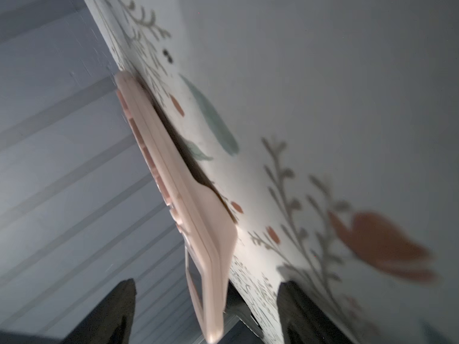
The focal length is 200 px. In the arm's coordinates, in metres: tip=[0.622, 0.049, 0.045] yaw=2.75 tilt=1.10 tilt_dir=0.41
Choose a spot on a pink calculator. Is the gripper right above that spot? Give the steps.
Pink calculator: at (200, 249)
Spot straight below the gripper: (212, 289)
Offset right in the image: about -0.016 m
Offset up in the image: about 0.003 m
Image right, in the arm's axes = (cos(yaw), sin(yaw)) = (cos(2.75), sin(2.75)) = (-0.924, 0.382)
Image up, in the arm's axes = (-sin(yaw), cos(yaw)) = (-0.382, -0.924)
Move = offset right * image right + offset up * image up = -0.016 * (-0.924, 0.382) + 0.003 * (-0.382, -0.924) = (0.014, -0.009) m
Target = tip + move = (0.622, 0.049) + (0.014, -0.009) = (0.636, 0.040) m
Length of the move = sqrt(0.014^2 + (-0.009)^2) = 0.017 m
Lined up (within 0.02 m)? 0.017 < 0.02, so yes
